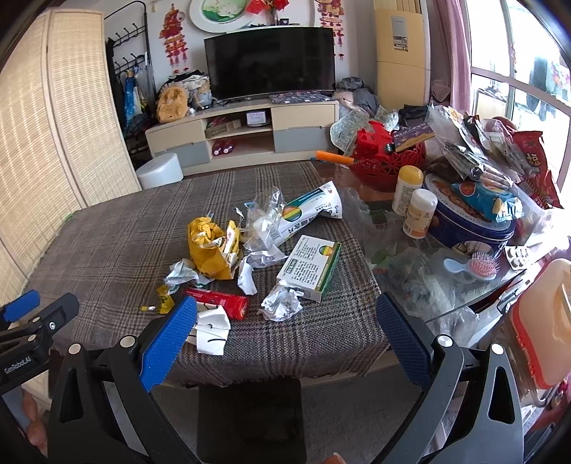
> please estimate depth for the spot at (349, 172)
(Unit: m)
0.561 meters
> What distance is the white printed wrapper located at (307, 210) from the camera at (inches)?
14.0 inches
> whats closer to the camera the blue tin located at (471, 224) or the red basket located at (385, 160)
The blue tin
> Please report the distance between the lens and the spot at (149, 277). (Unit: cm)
33.2 centimeters
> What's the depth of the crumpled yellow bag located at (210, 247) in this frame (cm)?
27.0 centimeters
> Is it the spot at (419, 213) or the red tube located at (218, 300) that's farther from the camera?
The spot at (419, 213)
